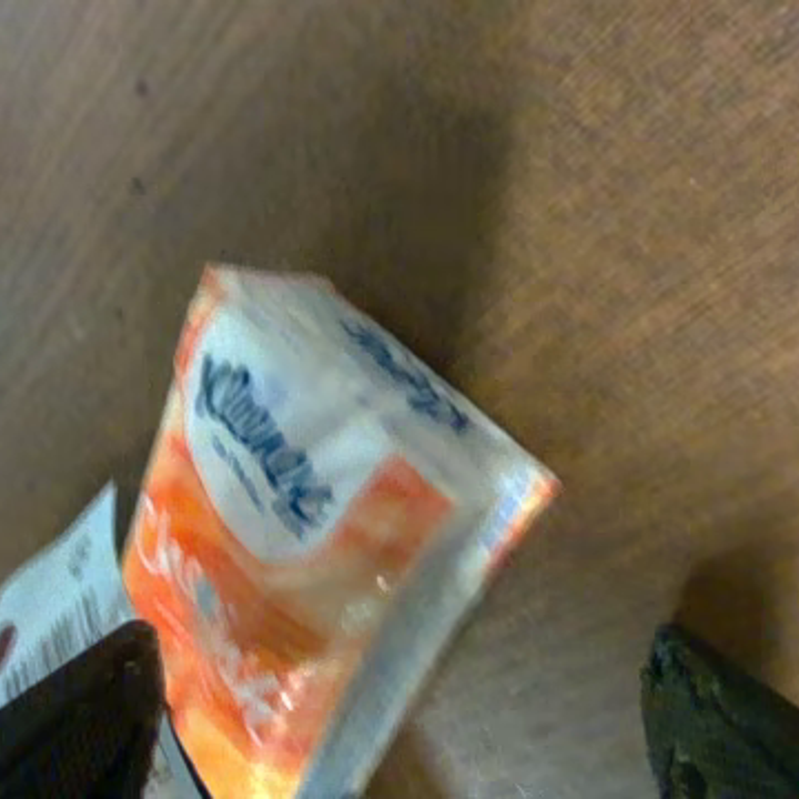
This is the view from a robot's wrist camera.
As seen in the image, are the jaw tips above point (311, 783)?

yes

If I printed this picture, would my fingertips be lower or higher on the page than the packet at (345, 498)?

lower

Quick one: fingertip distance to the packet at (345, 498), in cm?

about 2.5 centimetres

